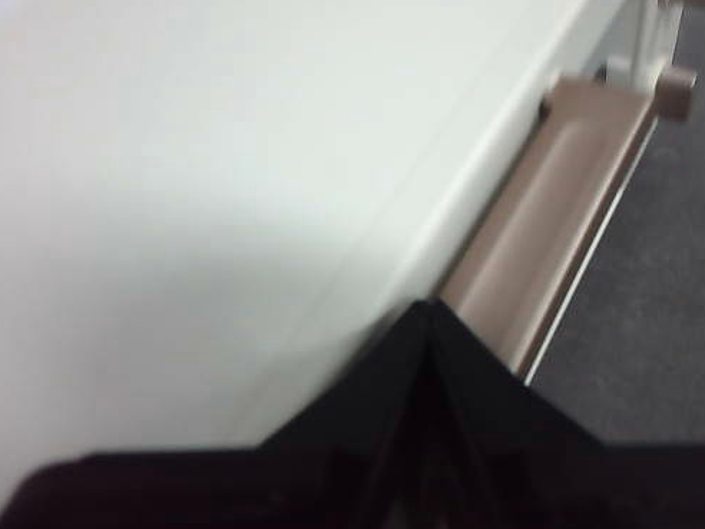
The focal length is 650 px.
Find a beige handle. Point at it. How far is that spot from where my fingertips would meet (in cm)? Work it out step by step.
Where the fingertips would meet: pixel (432, 348), depth ≈ 12.3 cm
Beige handle: pixel (507, 284), depth ≈ 14.4 cm
Forward = object depth − fingertip depth = 14.4 − 12.3 = 2.1 cm
Right of the fingertips ≈ 1.7 cm
Down from the fingertips ≈ -0.9 cm
Total distance = √(forward² + right² + down²) = √(2.1² + 1.7² + (-0.9)²) = 2.8 cm
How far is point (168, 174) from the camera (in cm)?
14.8
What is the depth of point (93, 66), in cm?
16.4
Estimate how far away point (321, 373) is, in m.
0.126
